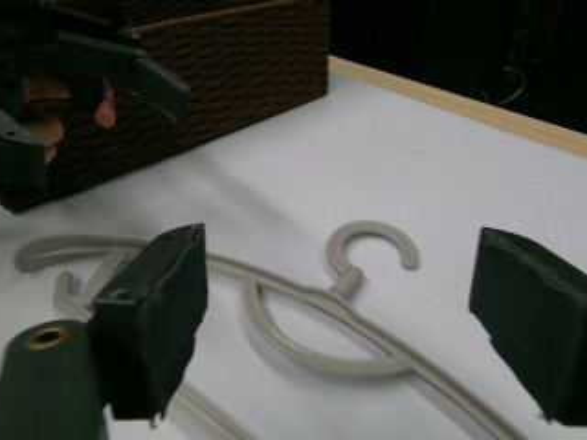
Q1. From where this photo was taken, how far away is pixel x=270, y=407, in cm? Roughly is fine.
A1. 21 centimeters

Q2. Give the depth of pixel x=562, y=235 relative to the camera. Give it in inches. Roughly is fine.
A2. 12 inches

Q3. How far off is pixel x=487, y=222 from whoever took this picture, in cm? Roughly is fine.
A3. 31 centimeters

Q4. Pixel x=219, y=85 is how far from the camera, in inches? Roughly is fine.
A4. 16 inches

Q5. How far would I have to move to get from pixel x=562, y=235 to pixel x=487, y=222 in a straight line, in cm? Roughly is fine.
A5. 5 centimeters

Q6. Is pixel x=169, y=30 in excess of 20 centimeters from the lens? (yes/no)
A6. yes

